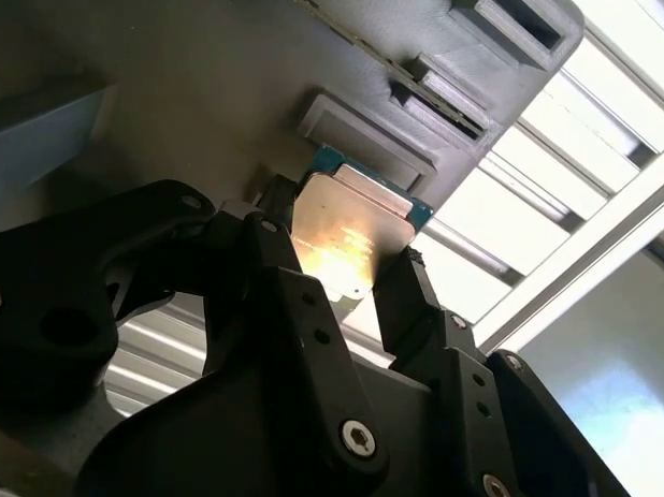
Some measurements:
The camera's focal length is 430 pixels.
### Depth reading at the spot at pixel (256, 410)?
About 6.9 centimetres.

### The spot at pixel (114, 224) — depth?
It's roughly 8.7 centimetres from the lens.

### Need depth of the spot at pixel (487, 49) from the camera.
15.9 centimetres, roughly.

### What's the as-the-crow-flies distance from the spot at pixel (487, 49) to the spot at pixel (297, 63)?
I get 7.2 centimetres.

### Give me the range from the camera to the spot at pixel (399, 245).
About 14.8 centimetres from the camera.

